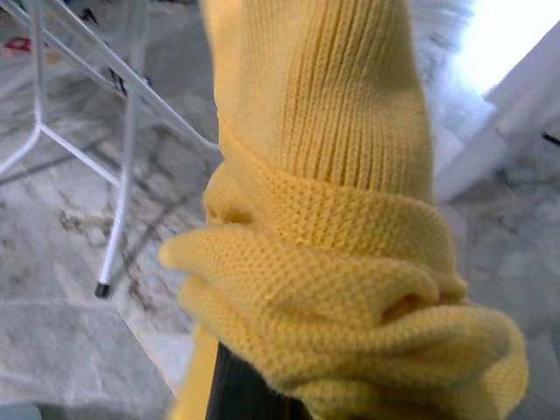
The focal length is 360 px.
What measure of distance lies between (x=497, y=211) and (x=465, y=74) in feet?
2.123

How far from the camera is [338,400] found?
64mm

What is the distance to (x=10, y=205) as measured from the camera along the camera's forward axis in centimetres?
90.0

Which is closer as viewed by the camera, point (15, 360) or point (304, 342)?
point (304, 342)

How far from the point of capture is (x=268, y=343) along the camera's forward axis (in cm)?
6.0

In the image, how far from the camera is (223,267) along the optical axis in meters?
0.062

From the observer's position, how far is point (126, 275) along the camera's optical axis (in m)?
0.807

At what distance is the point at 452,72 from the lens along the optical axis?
4.374 feet

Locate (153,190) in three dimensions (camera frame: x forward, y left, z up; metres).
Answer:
(0.946, 0.345, 0.051)

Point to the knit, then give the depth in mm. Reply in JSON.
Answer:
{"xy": [333, 219], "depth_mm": 56}

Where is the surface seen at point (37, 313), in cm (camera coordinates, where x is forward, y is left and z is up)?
(74.8, 52.3, -22.3)

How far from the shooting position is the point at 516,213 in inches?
37.69

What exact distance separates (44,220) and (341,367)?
3.336 feet

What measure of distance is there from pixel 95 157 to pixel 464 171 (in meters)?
1.007

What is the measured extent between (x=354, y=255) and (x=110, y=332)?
811mm

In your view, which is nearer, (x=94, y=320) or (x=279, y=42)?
(x=279, y=42)

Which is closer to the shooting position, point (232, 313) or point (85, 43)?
point (232, 313)

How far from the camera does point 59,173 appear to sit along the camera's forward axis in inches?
37.89
